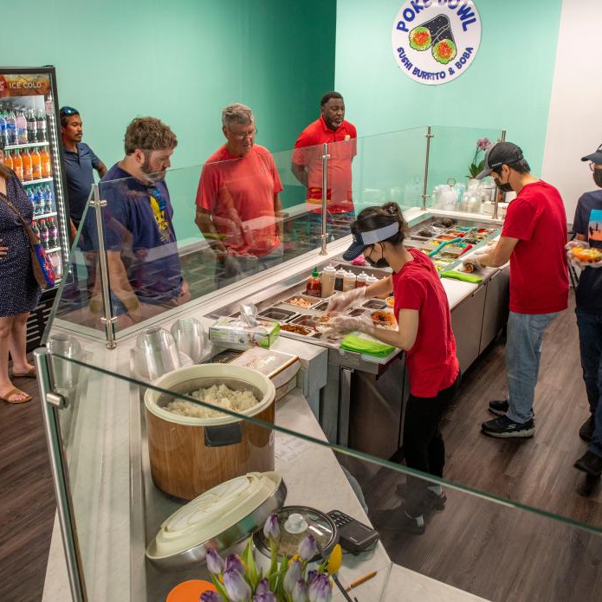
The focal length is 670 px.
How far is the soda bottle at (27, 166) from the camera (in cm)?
520.7
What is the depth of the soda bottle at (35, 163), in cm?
527.5
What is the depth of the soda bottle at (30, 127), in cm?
518.9
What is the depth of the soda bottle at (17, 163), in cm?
514.8
